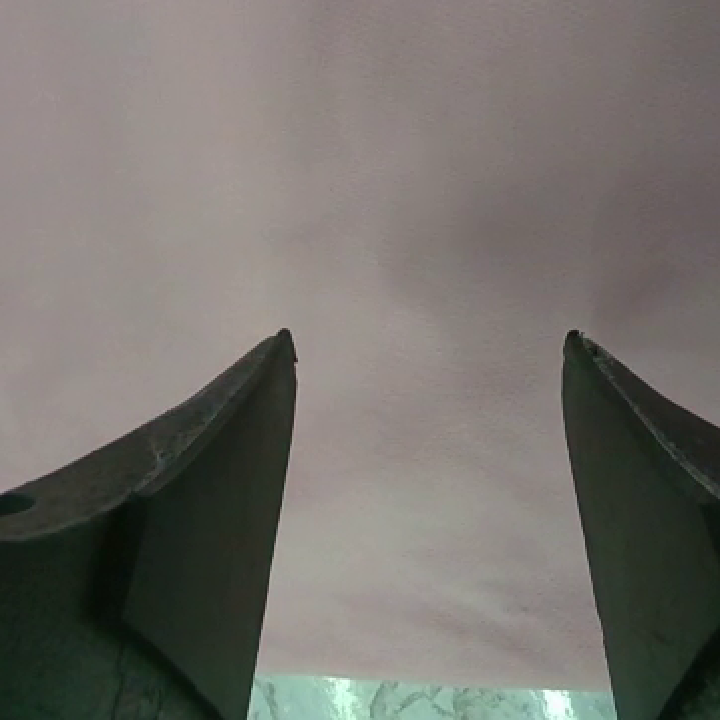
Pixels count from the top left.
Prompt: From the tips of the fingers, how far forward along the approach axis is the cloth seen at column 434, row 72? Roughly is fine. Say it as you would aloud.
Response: five centimetres

